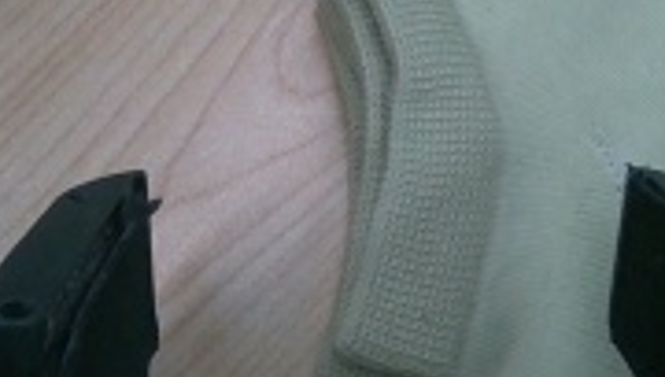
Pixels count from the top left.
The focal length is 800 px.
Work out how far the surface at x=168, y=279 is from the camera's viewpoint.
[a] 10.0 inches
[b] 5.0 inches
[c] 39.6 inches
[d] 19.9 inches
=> [b] 5.0 inches
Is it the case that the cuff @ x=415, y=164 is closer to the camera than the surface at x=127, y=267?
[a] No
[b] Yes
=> [a] No
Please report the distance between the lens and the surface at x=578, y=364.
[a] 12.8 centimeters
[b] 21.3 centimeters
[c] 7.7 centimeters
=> [a] 12.8 centimeters
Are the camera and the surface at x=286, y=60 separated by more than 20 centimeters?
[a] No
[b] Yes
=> [a] No
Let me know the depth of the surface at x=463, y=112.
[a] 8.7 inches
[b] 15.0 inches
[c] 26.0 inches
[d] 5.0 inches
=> [d] 5.0 inches
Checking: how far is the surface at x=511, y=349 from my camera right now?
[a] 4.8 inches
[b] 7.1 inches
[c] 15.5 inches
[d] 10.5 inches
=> [a] 4.8 inches
